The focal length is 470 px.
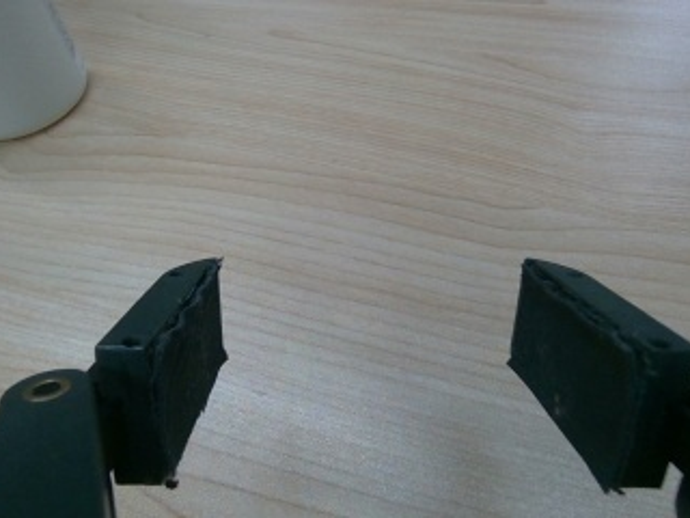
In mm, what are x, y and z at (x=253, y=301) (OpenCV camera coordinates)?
(-32, 15, 162)

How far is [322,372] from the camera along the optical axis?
146mm

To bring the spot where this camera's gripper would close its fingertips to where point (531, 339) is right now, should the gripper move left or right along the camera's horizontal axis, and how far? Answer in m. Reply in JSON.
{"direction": "right", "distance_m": 0.033}

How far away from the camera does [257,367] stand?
148mm

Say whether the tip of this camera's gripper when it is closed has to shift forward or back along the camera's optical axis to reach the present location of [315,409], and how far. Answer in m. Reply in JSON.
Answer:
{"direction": "forward", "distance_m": 0.027}

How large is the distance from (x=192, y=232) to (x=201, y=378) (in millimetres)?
107

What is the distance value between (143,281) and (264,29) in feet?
0.558

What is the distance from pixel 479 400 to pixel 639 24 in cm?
22.2

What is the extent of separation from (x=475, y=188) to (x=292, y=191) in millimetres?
73

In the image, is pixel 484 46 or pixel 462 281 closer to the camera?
pixel 462 281

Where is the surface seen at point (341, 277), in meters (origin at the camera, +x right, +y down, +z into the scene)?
(-0.001, 0.006, 0.166)

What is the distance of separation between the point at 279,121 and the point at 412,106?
0.062 meters

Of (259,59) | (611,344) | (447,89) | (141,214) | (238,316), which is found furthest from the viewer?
(259,59)

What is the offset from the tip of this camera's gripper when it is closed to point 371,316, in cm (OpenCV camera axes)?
(0.4, 1.3, 4.4)

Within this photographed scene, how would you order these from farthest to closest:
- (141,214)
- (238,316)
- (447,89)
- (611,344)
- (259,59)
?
1. (259,59)
2. (447,89)
3. (141,214)
4. (238,316)
5. (611,344)

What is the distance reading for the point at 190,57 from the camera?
9.90 inches

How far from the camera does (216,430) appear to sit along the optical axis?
0.450ft

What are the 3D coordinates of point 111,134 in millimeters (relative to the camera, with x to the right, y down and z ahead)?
(-111, -59, 217)

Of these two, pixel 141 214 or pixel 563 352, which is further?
pixel 141 214

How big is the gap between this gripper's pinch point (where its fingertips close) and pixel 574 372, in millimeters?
48

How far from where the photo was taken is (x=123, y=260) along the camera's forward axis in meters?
0.175

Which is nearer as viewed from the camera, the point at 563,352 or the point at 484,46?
the point at 563,352

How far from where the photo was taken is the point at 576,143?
0.648 ft

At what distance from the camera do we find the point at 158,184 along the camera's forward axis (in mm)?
197

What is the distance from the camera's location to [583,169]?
18.9cm

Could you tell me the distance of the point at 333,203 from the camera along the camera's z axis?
186 mm

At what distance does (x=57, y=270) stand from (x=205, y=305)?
12.2 centimetres
